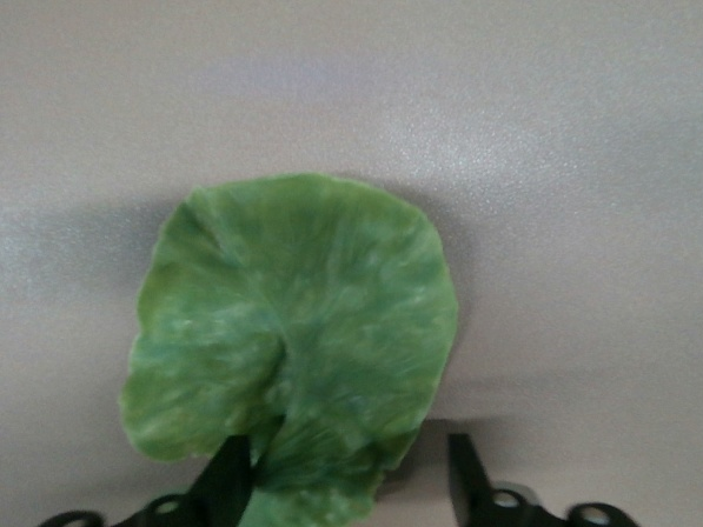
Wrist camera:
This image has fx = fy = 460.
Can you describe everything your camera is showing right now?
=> A green, crinkled leaf that looks like lettuce, possibly a toy one, lies on a plain greyish surface. The two black fingers of my gripper reach in from the bottom edge, with the lower part of the leaf between them. Nothing else is on the surface in view.
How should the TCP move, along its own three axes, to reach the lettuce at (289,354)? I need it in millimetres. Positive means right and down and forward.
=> -18, -39, -15
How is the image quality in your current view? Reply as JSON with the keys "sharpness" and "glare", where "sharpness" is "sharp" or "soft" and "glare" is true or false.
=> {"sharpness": "soft", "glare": true}
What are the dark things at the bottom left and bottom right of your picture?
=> My black gripper fingers
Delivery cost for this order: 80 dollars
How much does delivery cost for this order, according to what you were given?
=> Delivery for this order costs 80 dollars.
